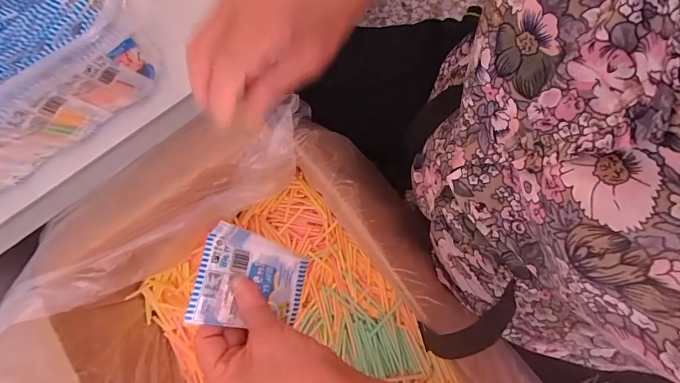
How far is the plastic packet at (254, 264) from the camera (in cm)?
32.8
